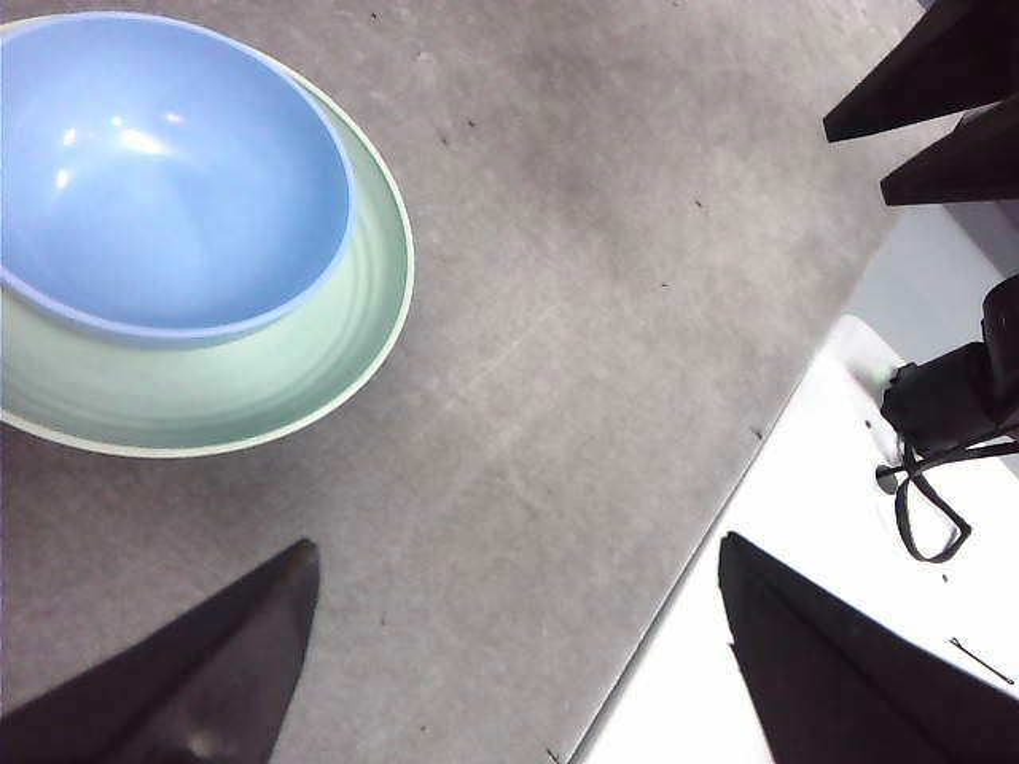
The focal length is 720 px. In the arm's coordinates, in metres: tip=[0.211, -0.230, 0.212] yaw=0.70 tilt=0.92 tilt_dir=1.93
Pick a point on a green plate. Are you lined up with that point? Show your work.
Green plate: pixel (80, 390)
Spot straight below the gripper: (324, 676)
Offset right in the picture ~ -0.101 m
Offset up in the picture ~ 0.084 m
Picture right, in the arm's axes = (cos(yaw), sin(yaw)) = (cos(0.70), sin(0.70)) = (0.765, 0.644)
Picture up, in the arm's axes = (-sin(yaw), cos(yaw)) = (-0.644, 0.765)
Move = offset right * picture right + offset up * picture up = -0.101 * (0.765, 0.644) + 0.084 * (-0.644, 0.765) = (-0.131, -0.001) m
New position = tip + move = (0.211, -0.230) + (-0.131, -0.001) = (0.080, -0.231) m
Length of the move = sqrt((-0.131)**2 + (-0.001)**2) = 0.131 m
Lined up (within 0.02 m)? 0.131 >= 0.02, so no
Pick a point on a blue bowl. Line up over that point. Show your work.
Blue bowl: pixel (179, 187)
Spot straight below the gripper: (324, 676)
Offset right in the picture ~ -0.089 m
Offset up in the picture ~ 0.186 m
Picture right, in the arm's axes = (cos(yaw), sin(yaw)) = (cos(0.70), sin(0.70)) = (0.765, 0.644)
Picture up, in the arm's axes = (-sin(yaw), cos(yaw)) = (-0.644, 0.765)
Move = offset right * picture right + offset up * picture up = -0.089 * (0.765, 0.644) + 0.186 * (-0.644, 0.765) = (-0.188, 0.085) m
New position = tip + move = (0.211, -0.230) + (-0.188, 0.085) = (0.023, -0.145) m
Length of the move = sqrt((-0.188)**2 + 0.085**2) = 0.206 m
Lined up already (within 0.02 m)? 0.206 >= 0.02, so no
